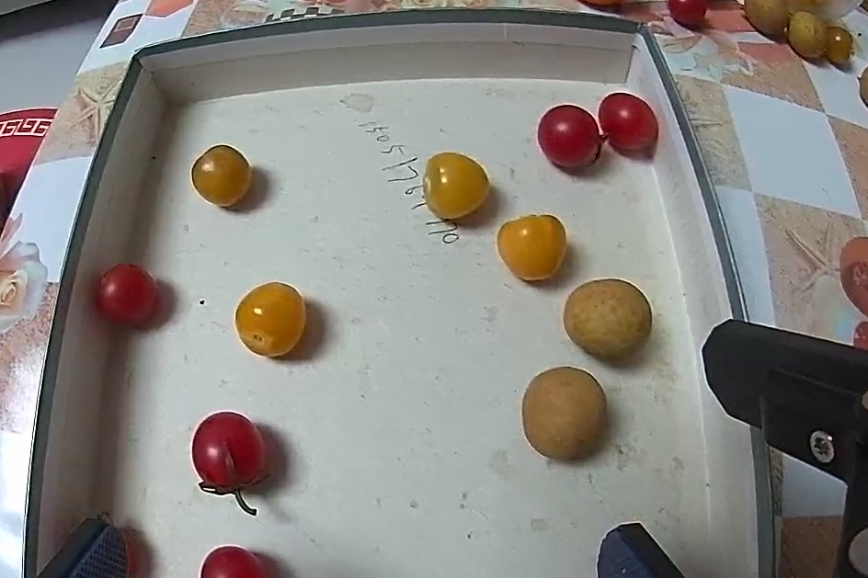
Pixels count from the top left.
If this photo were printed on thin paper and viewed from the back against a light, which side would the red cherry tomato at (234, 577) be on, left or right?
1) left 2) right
2
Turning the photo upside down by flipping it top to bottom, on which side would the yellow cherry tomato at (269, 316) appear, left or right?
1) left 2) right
1
